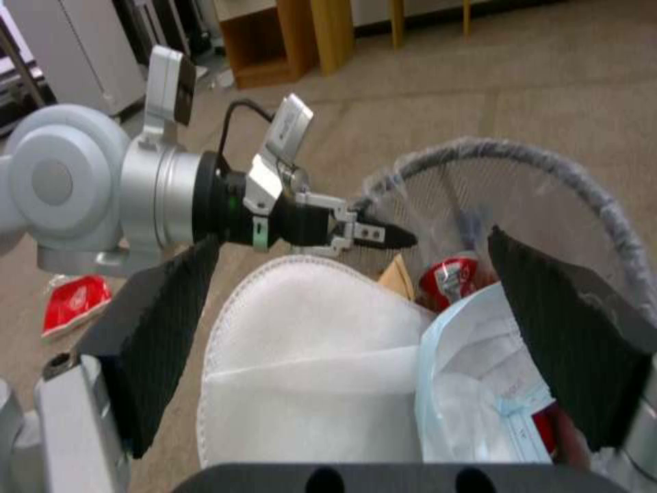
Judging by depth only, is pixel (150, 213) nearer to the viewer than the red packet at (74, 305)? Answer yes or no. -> Yes
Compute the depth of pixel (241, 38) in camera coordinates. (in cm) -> Its depth is about 185.1 cm.
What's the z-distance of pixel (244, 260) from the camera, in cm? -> I'd say 85.7 cm.
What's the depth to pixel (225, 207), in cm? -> 28.2 cm or so.
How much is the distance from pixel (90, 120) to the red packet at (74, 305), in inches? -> Somewhere around 30.9 in.
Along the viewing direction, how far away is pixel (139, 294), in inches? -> Looks like 3.5 in.
